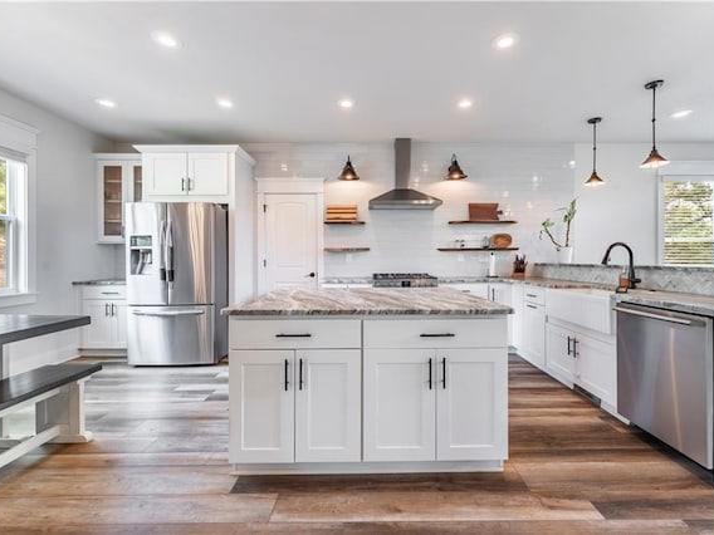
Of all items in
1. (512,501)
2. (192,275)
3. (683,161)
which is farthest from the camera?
(683,161)

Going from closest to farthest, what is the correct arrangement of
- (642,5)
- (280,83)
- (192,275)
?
1. (642,5)
2. (280,83)
3. (192,275)

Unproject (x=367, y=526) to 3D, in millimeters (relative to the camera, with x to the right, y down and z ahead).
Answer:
(48, 1100, 1612)

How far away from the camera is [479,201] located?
5098 mm

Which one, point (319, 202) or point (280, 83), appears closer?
point (280, 83)

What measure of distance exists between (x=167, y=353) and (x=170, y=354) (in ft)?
0.10

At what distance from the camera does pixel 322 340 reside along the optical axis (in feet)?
6.34

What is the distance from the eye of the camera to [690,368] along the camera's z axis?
6.28 ft

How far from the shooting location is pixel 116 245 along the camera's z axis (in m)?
5.08

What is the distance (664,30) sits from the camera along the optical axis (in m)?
2.41

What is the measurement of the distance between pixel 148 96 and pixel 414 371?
3475 mm

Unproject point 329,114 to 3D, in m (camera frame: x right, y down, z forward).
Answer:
(-0.28, -1.60, 4.00)

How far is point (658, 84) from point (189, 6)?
3.68 meters

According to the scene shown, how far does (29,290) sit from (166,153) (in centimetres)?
194

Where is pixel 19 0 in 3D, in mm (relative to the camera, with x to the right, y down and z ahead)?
(-1956, -1552, 2278)

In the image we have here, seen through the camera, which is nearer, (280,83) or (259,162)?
(280,83)

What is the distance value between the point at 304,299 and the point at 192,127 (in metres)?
3.25

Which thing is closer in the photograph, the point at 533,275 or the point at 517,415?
the point at 517,415

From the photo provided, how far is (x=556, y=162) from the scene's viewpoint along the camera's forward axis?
198 inches

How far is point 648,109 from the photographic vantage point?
377cm

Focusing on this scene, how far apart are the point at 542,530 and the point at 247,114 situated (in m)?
4.12

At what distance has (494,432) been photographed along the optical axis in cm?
192

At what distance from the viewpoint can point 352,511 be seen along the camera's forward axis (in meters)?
1.71
